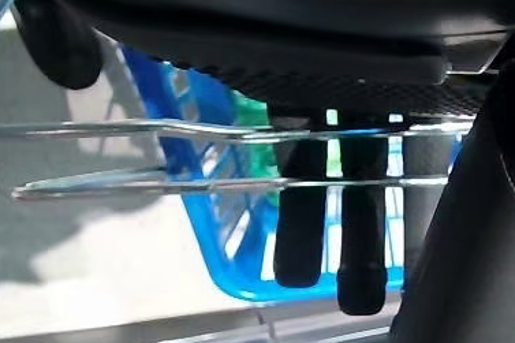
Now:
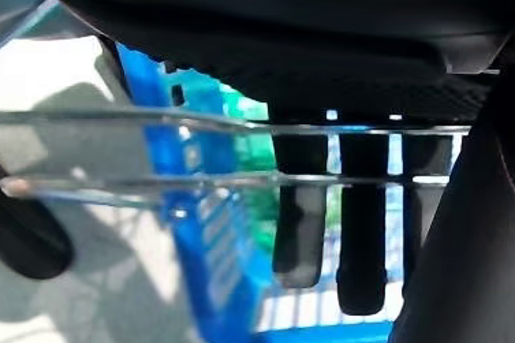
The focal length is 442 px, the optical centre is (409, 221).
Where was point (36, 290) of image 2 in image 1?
out of view
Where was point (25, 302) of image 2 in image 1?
out of view
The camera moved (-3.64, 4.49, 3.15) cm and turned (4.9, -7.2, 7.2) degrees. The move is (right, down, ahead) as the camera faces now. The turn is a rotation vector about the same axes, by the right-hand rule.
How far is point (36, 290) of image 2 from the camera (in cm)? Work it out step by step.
Same point in image 1: out of view, so can't triangulate
Estimated depth ≈ 44.5 cm
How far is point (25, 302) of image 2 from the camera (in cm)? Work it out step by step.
Same point in image 1: out of view, so can't triangulate
Estimated depth ≈ 44.2 cm
